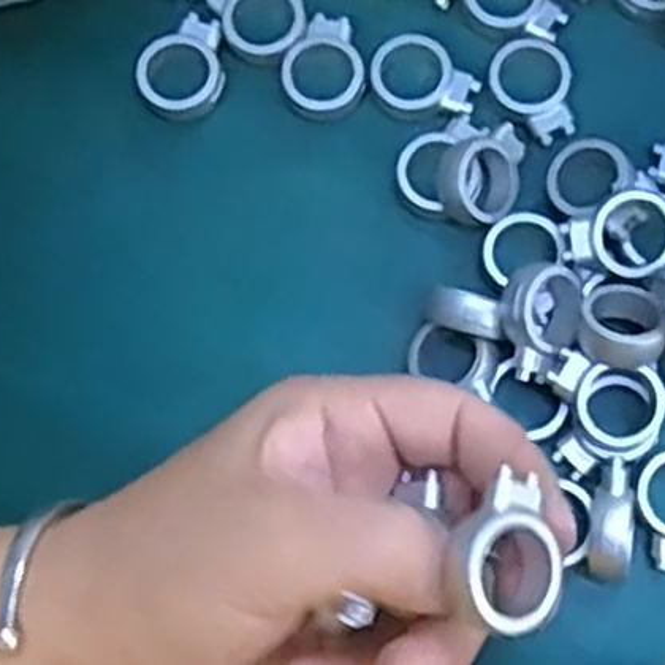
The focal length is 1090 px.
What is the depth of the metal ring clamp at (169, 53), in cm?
34.2
